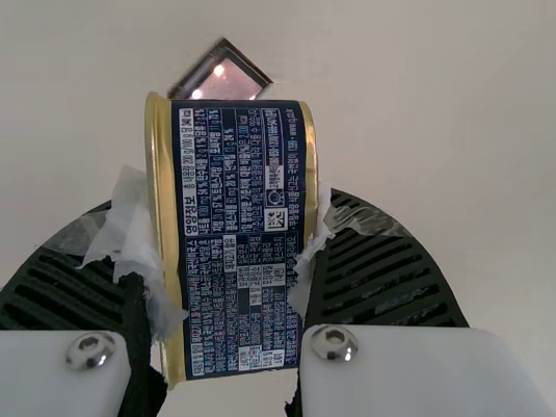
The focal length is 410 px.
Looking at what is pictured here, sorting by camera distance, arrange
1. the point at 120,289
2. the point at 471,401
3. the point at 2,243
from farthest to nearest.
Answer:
the point at 2,243, the point at 120,289, the point at 471,401

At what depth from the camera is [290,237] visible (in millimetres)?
112

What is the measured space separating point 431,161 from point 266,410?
218mm

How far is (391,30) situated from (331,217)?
9.71 inches

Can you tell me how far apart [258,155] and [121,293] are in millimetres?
48

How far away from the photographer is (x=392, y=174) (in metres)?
0.303

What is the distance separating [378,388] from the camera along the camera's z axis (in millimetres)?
63

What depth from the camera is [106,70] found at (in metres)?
0.286

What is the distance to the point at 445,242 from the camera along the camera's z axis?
1.003 ft

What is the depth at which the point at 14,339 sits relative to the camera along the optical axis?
6.8 cm

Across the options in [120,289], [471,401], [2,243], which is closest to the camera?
[471,401]

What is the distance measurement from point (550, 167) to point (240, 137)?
0.996 feet

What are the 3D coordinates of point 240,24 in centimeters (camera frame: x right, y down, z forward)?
(-2.8, -13.7, 29.5)

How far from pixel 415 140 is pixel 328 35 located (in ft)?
0.335

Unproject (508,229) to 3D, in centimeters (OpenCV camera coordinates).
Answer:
(17.5, 1.6, 31.1)

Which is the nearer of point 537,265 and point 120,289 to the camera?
point 120,289

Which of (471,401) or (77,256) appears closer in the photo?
(471,401)

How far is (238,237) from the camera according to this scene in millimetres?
109

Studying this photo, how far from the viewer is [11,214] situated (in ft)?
0.906

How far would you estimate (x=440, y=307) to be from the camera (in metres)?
0.087

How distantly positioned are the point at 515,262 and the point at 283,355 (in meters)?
0.260

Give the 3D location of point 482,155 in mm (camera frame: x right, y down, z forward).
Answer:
(156, -41, 310)

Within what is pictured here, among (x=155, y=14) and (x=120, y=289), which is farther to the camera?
(x=155, y=14)
